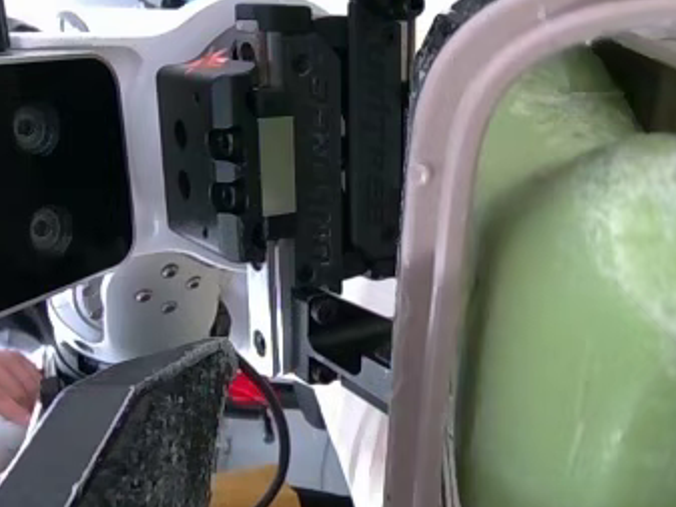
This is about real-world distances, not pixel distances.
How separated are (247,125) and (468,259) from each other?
83 millimetres

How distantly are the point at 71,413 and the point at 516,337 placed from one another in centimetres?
4.0

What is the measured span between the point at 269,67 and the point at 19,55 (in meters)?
0.040

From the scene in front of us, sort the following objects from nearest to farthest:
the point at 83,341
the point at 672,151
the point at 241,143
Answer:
the point at 672,151 < the point at 241,143 < the point at 83,341

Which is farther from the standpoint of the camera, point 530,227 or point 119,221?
point 119,221

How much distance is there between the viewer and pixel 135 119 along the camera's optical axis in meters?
0.153

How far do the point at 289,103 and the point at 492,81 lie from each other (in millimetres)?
87

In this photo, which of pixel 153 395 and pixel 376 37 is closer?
pixel 153 395

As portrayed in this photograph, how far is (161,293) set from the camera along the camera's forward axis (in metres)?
0.272

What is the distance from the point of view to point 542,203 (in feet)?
0.206

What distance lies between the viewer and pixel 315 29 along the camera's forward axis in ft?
0.488

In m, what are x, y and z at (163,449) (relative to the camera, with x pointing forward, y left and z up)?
(0.078, 0.017, -0.019)

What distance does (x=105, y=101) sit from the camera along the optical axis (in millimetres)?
148

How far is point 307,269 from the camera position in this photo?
156 millimetres

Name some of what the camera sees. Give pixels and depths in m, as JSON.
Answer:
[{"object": "green soap bar", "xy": [626, 377], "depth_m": 0.056}]

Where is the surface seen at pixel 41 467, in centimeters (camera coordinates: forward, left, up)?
(6.6, 2.4, -1.8)

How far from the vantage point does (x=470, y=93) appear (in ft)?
0.207

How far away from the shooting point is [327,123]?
15.1 centimetres
